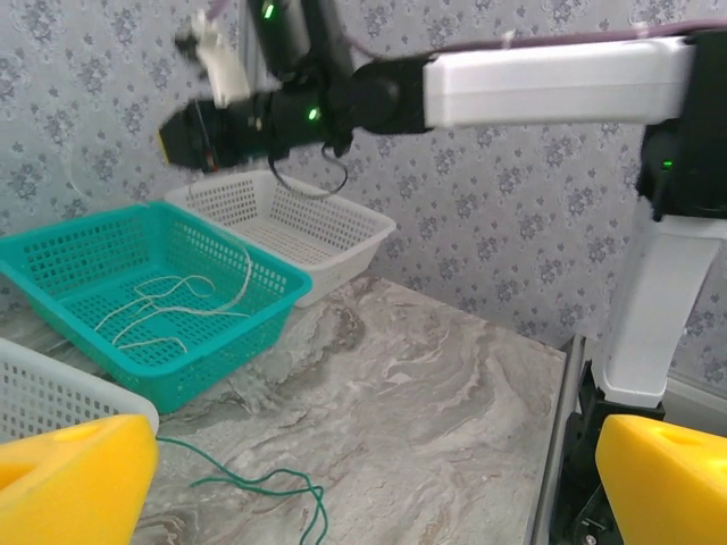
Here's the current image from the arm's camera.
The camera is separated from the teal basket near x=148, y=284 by 702 mm.
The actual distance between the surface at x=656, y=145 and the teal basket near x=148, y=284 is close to 685 mm.
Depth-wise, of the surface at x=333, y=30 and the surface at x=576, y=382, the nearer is the surface at x=333, y=30.
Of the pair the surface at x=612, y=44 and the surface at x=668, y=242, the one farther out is the surface at x=668, y=242.
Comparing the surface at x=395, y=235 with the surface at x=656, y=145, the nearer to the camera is the surface at x=656, y=145.
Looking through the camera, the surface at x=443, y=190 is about 801 mm away.
